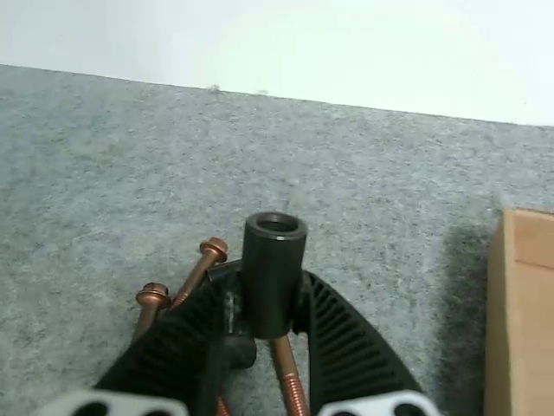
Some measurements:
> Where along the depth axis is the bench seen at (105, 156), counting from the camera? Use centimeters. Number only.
37.4
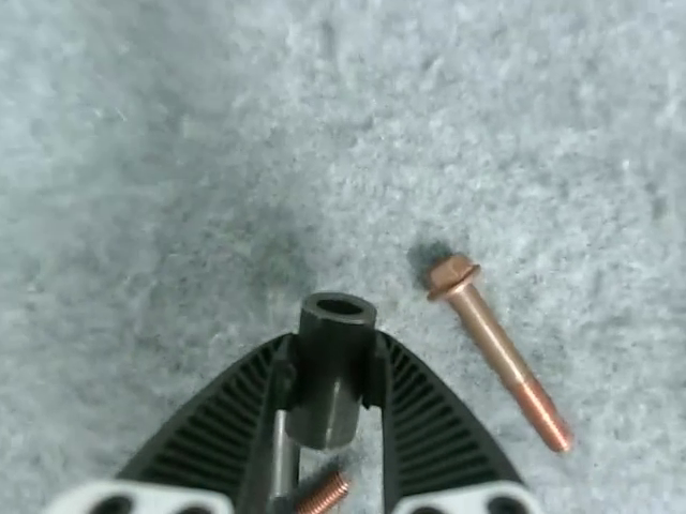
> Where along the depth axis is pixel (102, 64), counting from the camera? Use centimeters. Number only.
19.0
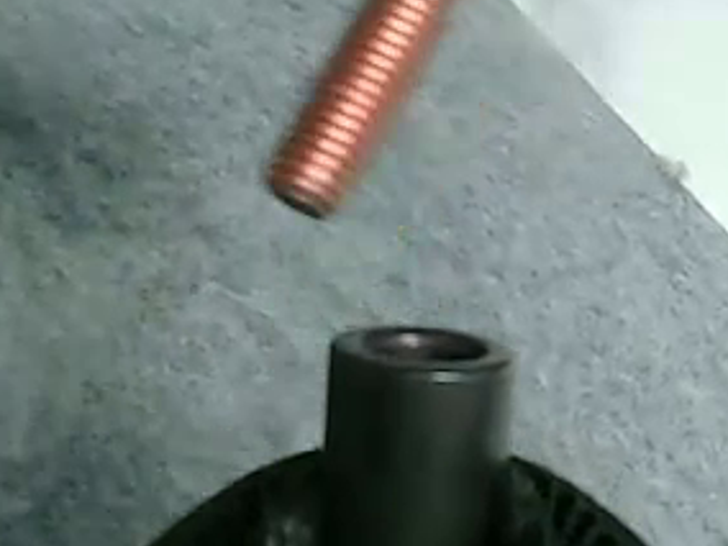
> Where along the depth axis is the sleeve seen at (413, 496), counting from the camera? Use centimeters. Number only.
11.5
